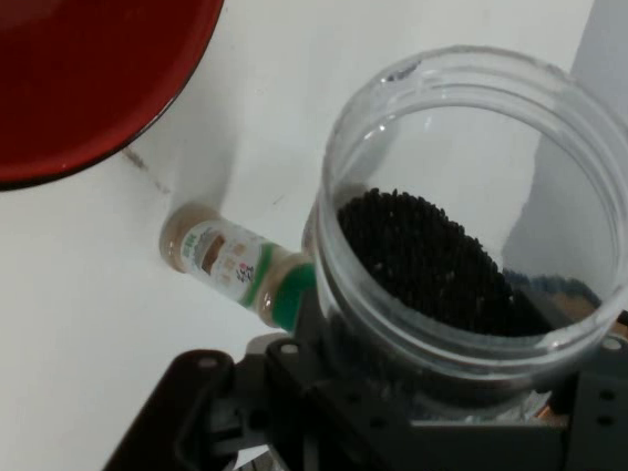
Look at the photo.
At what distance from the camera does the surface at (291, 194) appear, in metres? approx. 0.417 m
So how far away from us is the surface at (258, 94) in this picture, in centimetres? approx. 36.1 cm
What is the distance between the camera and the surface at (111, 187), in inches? approx. 12.1 in
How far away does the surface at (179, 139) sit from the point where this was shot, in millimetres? approx. 330 mm
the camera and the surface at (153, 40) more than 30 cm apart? nope
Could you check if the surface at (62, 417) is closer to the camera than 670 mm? yep
